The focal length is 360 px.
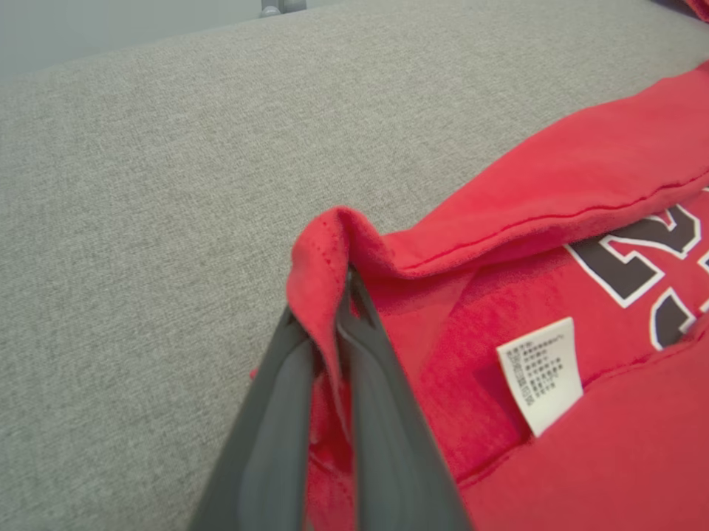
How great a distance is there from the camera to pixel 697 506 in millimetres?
116

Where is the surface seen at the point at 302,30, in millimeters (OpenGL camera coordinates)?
(-39, 176, -259)

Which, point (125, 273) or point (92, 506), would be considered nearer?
point (92, 506)

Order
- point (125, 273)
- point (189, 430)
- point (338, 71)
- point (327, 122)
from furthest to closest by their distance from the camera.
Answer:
point (338, 71) → point (327, 122) → point (125, 273) → point (189, 430)

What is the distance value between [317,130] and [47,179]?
133 mm

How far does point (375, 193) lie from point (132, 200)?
110 mm

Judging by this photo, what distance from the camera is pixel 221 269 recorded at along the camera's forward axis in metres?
0.138

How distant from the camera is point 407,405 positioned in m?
0.066

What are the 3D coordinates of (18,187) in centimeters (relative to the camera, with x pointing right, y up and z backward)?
(-15.5, 3.6, -14.7)

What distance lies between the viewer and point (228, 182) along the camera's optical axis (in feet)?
0.531

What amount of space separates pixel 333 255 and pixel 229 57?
0.211 m

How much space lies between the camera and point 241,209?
15.4cm

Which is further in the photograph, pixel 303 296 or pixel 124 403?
pixel 124 403

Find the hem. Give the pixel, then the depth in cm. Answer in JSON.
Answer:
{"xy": [320, 258], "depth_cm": 8.3}

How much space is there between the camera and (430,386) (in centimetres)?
12.3

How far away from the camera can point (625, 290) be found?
15.2cm

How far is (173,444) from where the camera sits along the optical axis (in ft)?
0.352

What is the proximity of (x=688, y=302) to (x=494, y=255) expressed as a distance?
0.274 feet
